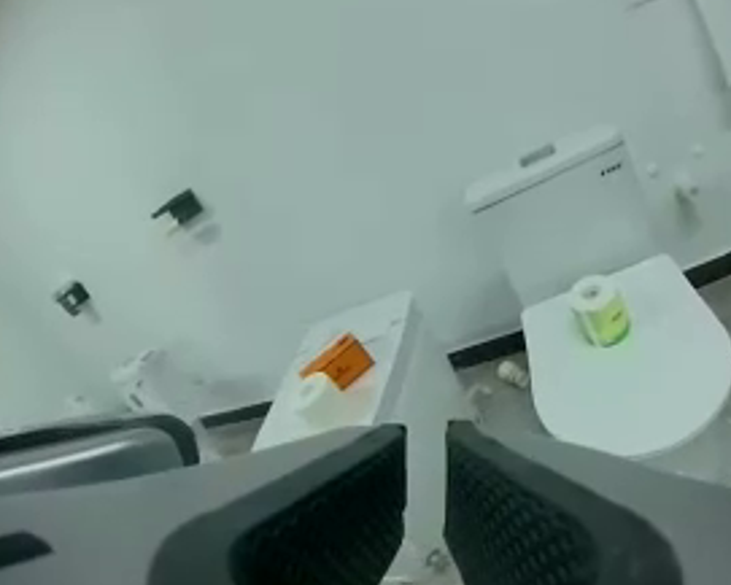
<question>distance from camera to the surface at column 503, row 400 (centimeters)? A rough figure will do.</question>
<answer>134 cm</answer>
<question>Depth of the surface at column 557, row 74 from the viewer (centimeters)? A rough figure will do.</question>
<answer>93 cm</answer>
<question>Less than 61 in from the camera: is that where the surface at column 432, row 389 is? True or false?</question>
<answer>true</answer>
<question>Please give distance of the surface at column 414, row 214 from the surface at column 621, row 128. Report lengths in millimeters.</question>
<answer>696 mm</answer>
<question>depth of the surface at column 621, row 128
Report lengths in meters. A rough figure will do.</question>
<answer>0.95 m</answer>
